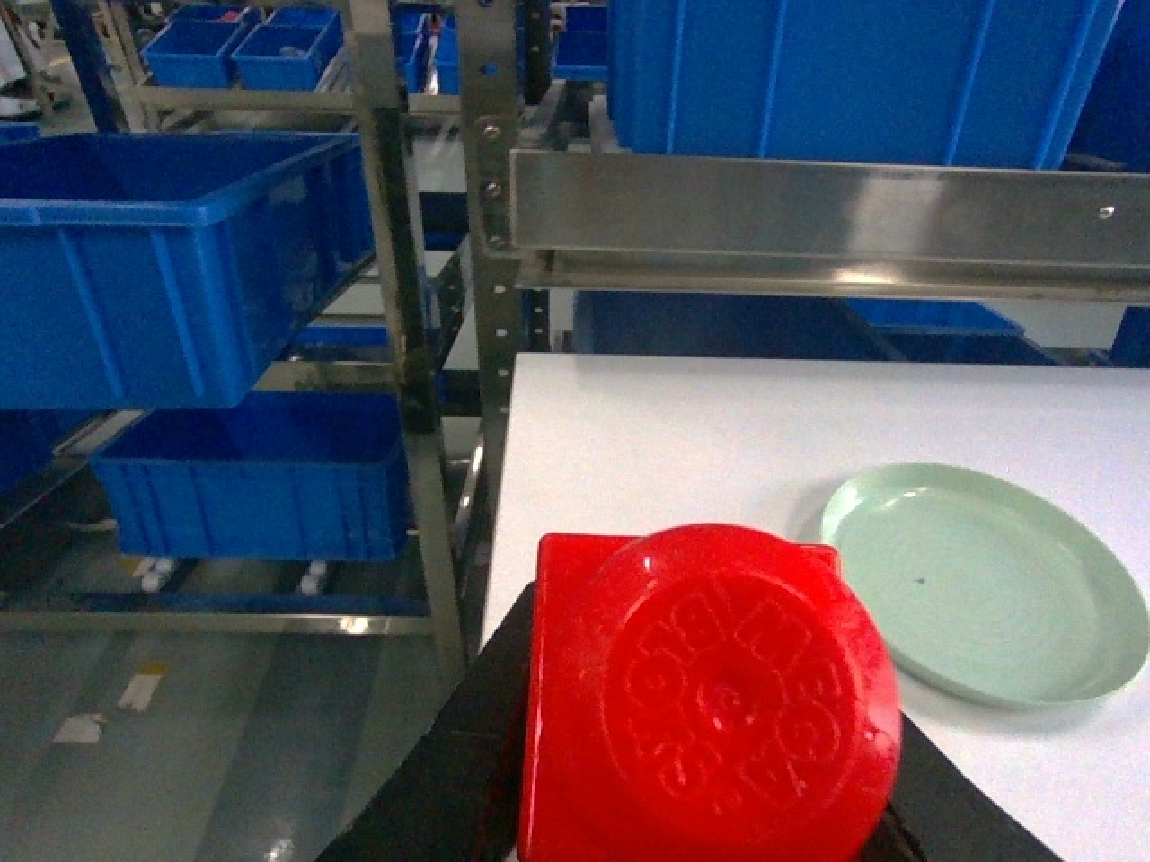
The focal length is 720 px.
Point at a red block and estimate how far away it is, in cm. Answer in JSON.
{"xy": [705, 703], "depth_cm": 6.3}
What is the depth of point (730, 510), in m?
0.49
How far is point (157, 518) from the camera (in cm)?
104.9
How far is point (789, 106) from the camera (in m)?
0.50
